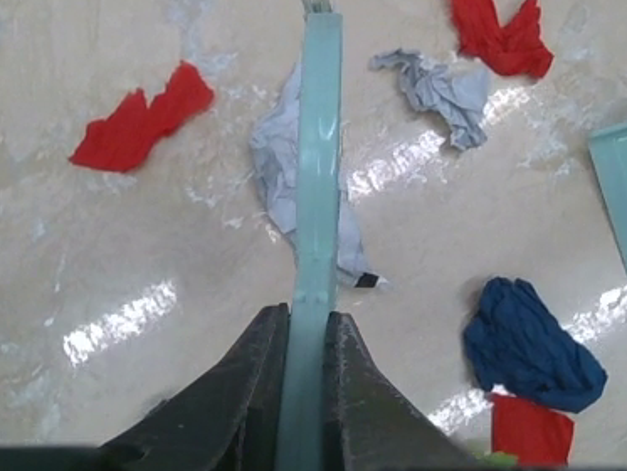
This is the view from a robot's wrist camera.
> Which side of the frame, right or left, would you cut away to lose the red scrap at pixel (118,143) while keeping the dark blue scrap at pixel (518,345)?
left
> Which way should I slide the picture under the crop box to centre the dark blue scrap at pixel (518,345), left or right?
left
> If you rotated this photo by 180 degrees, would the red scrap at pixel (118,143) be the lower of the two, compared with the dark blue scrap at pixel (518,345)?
yes
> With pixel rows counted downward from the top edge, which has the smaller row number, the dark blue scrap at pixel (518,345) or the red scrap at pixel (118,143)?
the red scrap
